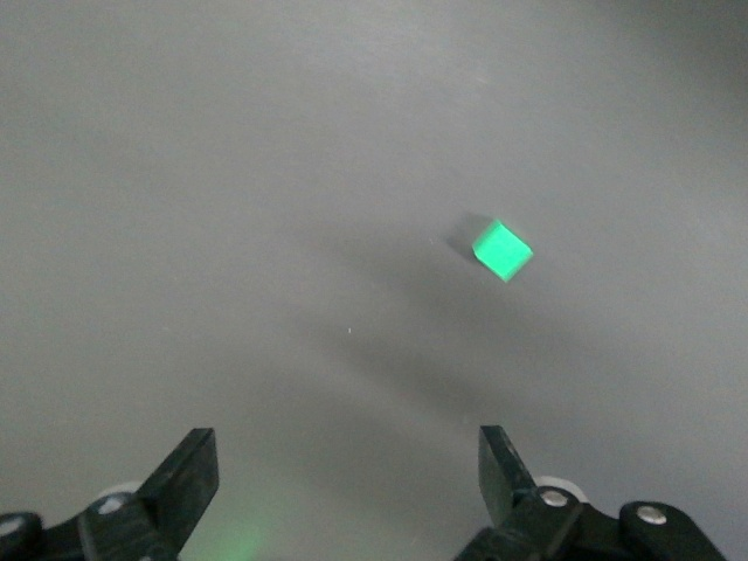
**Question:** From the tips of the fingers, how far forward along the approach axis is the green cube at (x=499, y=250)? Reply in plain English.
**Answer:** 0.261 m along the approach axis.

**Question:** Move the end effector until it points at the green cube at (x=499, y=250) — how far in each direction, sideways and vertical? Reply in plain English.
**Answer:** The offset is 0.122 m right and 0.072 m up.

